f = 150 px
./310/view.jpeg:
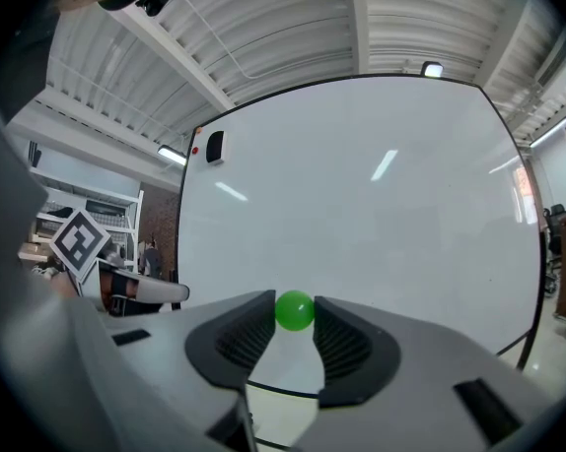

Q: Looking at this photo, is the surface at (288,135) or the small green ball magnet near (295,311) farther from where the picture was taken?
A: The surface at (288,135).
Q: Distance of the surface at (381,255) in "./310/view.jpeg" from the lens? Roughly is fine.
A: 10 inches.
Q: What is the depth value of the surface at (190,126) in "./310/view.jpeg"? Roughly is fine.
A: 72 inches.
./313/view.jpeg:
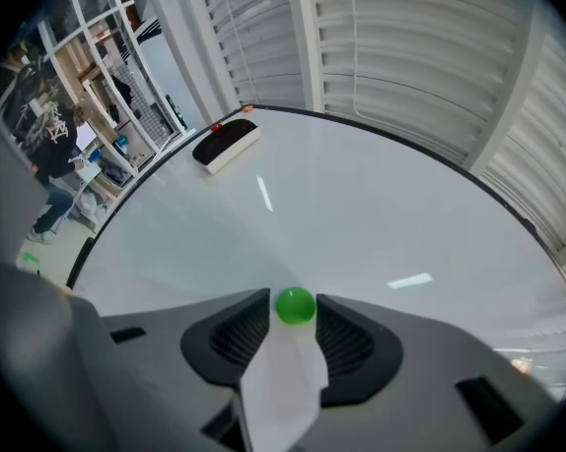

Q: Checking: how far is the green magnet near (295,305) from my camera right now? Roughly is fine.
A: 4 inches.
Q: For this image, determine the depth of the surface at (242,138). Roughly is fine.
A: 8 inches.
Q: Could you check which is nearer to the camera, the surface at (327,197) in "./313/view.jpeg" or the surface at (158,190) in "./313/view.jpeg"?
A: The surface at (327,197) in "./313/view.jpeg".
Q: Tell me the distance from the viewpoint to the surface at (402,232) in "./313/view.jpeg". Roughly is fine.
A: 5 inches.
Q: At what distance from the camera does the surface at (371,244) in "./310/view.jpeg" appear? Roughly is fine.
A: 10 inches.
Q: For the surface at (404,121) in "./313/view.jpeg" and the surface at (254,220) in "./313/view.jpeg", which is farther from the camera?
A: The surface at (404,121) in "./313/view.jpeg".
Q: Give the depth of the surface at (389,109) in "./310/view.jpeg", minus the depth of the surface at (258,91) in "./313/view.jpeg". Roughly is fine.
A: -56 inches.
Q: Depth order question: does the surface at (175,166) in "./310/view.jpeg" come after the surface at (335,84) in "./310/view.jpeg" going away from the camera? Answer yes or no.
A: Yes.
